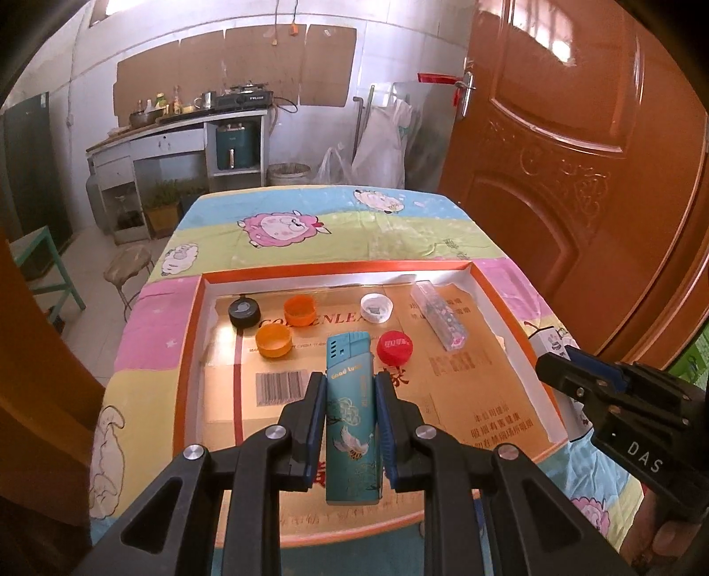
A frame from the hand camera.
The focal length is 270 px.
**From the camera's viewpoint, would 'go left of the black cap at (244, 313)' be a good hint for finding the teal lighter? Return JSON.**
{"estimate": "no"}

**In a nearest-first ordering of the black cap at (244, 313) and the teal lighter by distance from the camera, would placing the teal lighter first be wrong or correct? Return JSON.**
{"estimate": "correct"}

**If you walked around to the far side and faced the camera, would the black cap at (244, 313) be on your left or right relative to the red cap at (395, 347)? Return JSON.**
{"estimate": "right"}

